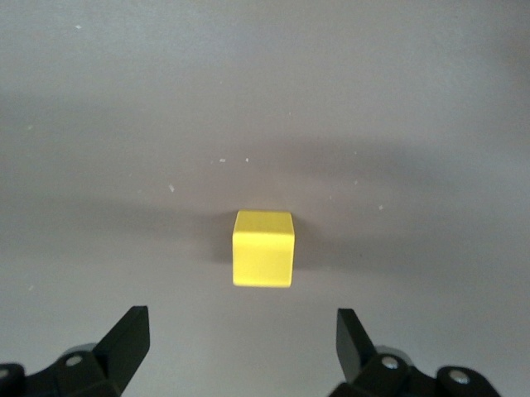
Width-wise, the yellow block comes in at 5 cm.
The range from the camera to the yellow block is 26 cm.
